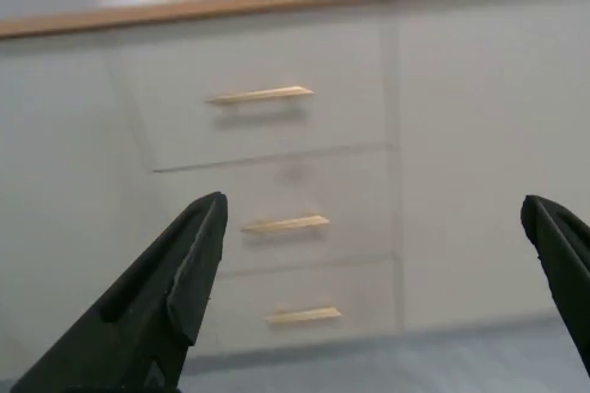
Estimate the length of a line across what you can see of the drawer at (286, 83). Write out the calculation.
True size ≈ 38.4 cm
Opposite edges: (134, 100), (381, 73)
Apparent size = sqrt((381 - 134)^2 + (100 - 73)^2) = 248 px
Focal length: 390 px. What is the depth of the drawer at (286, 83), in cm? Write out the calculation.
Distance = focal length * true size / apparent size = 390 * 38.4 / 248 = 60.4 cm
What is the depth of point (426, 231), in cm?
77.7
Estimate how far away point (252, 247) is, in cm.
75.7
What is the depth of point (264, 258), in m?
0.77
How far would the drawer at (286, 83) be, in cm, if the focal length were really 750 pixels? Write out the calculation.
Distance = focal length * true size / apparent size = 750 * 38.4 / 248 = 116.1 cm
